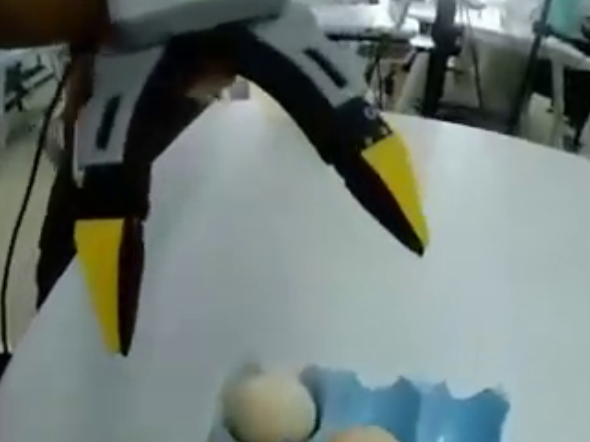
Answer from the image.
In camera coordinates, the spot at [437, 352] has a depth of 22.3 centimeters.
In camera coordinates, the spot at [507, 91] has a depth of 174.7 centimeters.
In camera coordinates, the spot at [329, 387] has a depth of 17.5 centimeters.
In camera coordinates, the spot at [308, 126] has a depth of 15.6 centimeters.
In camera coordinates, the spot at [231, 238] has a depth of 31.7 centimeters.
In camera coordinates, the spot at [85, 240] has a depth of 12.9 centimeters.
